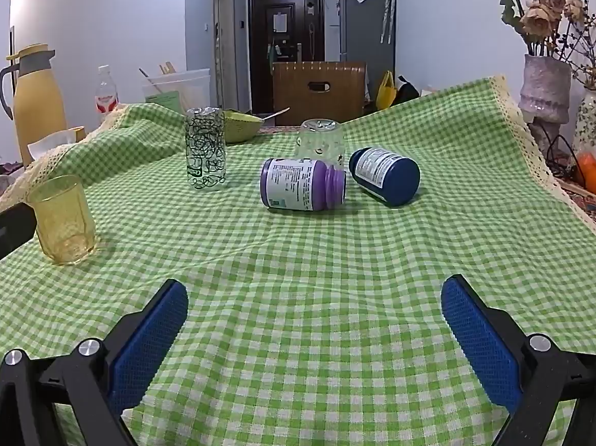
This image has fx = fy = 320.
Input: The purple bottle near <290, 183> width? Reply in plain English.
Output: I'd put it at 60 millimeters.
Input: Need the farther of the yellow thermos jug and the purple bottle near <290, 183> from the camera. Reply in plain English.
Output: The yellow thermos jug is further away.
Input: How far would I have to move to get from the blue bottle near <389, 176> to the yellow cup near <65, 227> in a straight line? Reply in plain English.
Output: 381 millimeters
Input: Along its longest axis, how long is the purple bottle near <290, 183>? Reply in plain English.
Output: 100 millimeters.
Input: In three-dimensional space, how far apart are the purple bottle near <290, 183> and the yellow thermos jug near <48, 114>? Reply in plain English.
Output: My estimate is 582 millimeters.
